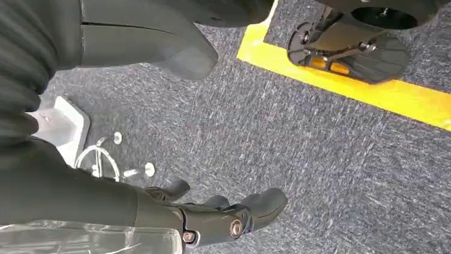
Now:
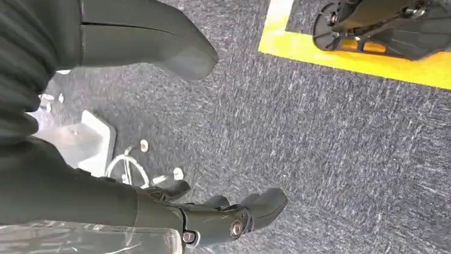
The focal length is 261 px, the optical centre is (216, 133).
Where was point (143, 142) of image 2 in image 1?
[116, 134]
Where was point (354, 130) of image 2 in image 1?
[316, 141]
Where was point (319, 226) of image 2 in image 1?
[278, 228]
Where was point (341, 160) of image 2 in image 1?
[303, 168]
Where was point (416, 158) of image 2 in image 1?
[366, 172]
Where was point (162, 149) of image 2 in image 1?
[136, 143]
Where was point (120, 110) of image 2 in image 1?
[96, 99]
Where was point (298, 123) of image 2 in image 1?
[268, 130]
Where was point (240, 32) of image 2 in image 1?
[221, 38]
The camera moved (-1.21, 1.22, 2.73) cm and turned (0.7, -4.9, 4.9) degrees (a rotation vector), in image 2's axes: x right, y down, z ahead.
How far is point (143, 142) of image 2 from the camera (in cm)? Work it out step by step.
Match in image 1: (116, 134)
Lens distortion: small
With the camera's turn undone = (116, 134) rotated by (-0.7, 4.9, -4.9) degrees = (141, 144)
Parallax in x = 141 − 143 = -2 px, too small to triangulate
Estimated depth ≈ 105.2 cm
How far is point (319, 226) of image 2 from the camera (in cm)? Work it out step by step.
Match in image 1: (278, 228)
Lens distortion: small
With the camera's turn undone = (278, 228) rotated by (-0.7, 4.9, -4.9) degrees = (311, 227)
Parallax in x = 311 − 319 = -8 px, too small to triangulate
Estimated depth ≈ 63.4 cm
